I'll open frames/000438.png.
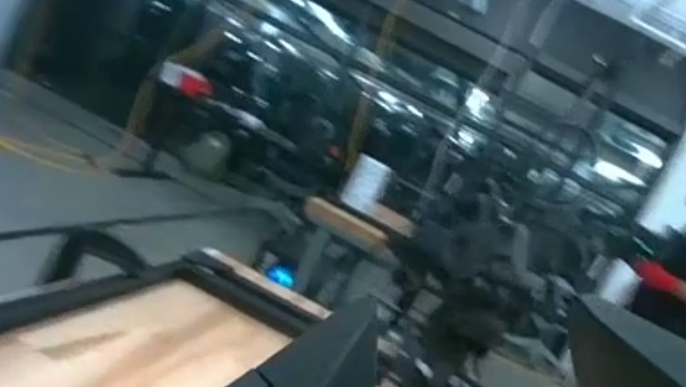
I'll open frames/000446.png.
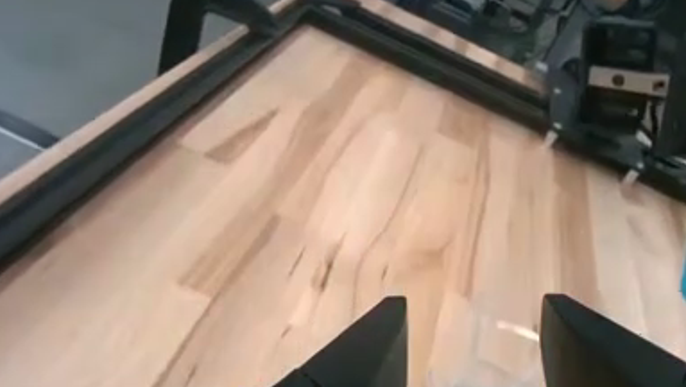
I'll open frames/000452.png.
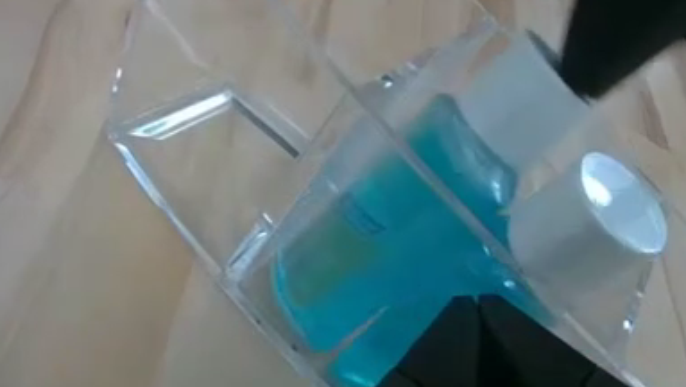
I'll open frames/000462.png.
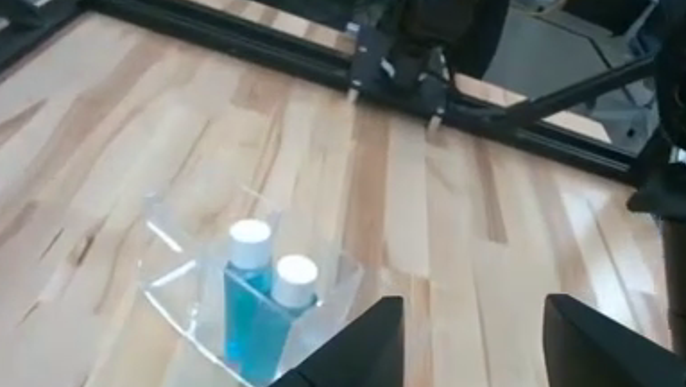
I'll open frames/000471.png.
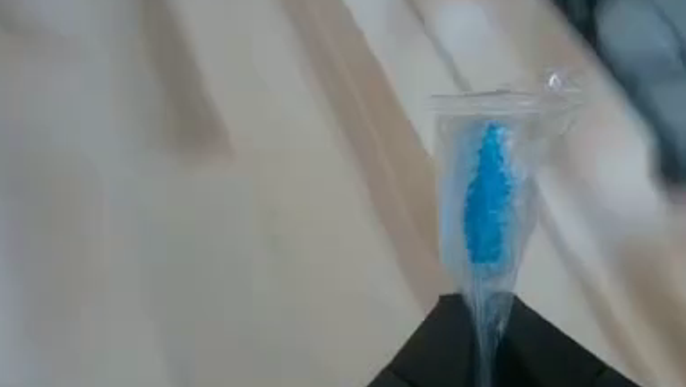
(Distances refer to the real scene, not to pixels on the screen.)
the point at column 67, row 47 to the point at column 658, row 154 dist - 1.0 ft
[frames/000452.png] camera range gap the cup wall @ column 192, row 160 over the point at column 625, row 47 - 0.3 ft
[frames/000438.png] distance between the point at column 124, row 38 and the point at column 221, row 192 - 4.7 ft
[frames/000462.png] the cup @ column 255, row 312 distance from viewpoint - 1.1 ft
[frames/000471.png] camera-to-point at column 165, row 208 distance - 0.8 ft
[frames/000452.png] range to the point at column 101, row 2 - 0.7 ft
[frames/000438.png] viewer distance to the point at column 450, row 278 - 2.0 ft
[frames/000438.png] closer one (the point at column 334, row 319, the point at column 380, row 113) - The point at column 334, row 319
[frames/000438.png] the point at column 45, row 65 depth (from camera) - 16.6 ft
